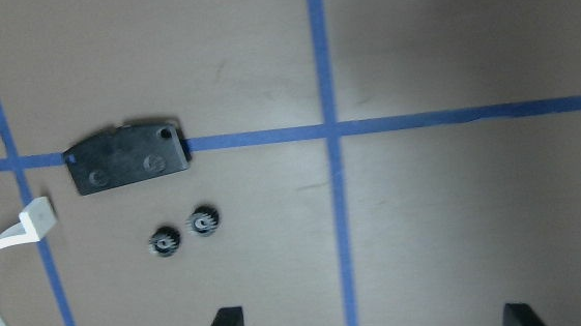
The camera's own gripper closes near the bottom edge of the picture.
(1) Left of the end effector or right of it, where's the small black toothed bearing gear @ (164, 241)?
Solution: Left
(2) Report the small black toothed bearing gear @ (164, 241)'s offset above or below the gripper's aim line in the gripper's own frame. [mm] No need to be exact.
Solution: Down: 37 mm
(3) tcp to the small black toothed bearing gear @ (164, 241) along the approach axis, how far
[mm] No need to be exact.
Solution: 201 mm
